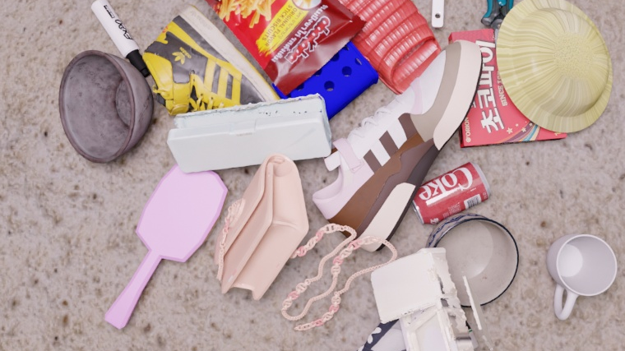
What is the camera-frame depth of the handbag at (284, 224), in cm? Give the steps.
Opposite edges: (227, 209), (340, 305)
Actual span across the line of sight ≈ 18.6 cm
Span in pixels = sqrt((340 - 227)^2 + (305 - 209)^2) = 148 px
Focal length ≈ 750 px
Depth = focal length * actual span / span in pixels = 750 * 18.6 / 148 = 94.3 cm
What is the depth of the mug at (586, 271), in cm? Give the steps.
Opposite edges: (565, 235), (565, 320)
Actual span across the line of sight ≈ 10.5 cm
Span in pixels = 320 - 235 = 85 px
Depth = focal length * actual span / span in pixels = 750 * 10.5 / 85 = 92.6 cm
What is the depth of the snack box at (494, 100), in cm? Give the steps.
Opposite edges: (488, 28), (500, 144)
Actual span across the line of sight ≈ 15.6 cm
Span in pixels = sqrt((500 - 488)^2 + (144 - 28)^2) = 117 px
Depth = focal length * actual span / span in pixels = 750 * 15.6 / 117 = 100.0 cm
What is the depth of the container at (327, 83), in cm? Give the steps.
Opposite edges: (285, 98), (351, 41)
Actual span across the line of sight ≈ 11.4 cm
Span in pixels = sqrt((351 - 285)^2 + (98 - 41)^2) = 87 px
Depth = focal length * actual span / span in pixels = 750 * 11.4 / 87 = 98.3 cm
